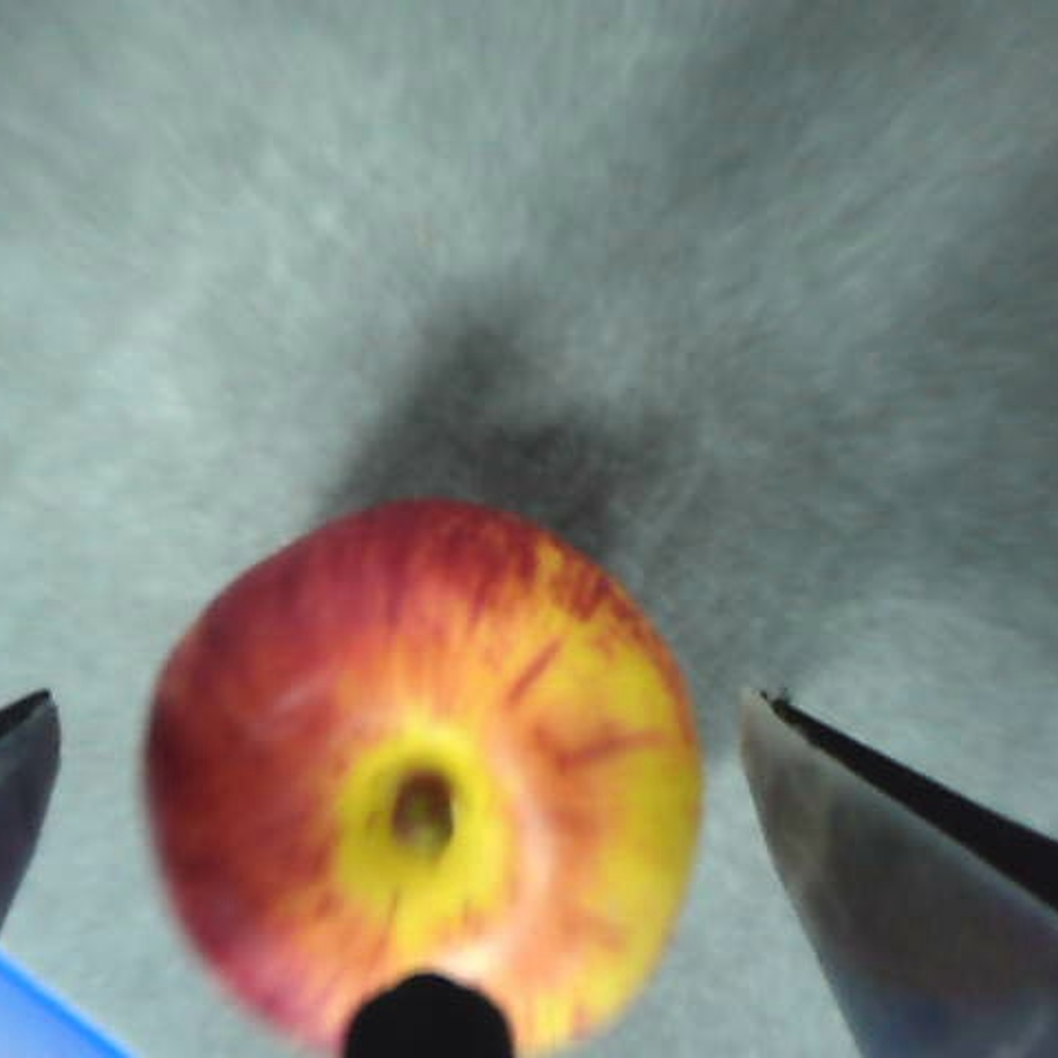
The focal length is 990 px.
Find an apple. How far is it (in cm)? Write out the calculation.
Position in the image: (424, 761)
Endpoints: (146, 773), (699, 779)
Apparent size = sqrt((699 - 146)**2 + (779 - 773)**2) = 553 px
Real size ~ 6.9 cm
Distance from the camera = focal length * real size / apparent size = 990 * 6.9 / 553 = 12.4 cm
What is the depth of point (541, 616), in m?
0.117
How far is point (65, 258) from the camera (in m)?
0.171
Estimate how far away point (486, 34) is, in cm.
15.5
